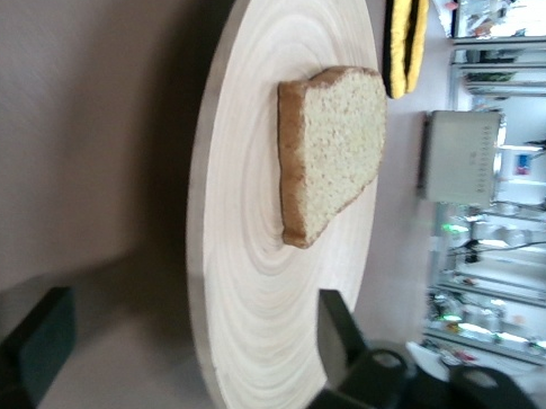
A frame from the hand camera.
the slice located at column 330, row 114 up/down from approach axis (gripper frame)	7.6 centimetres up
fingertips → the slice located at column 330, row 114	19.2 centimetres
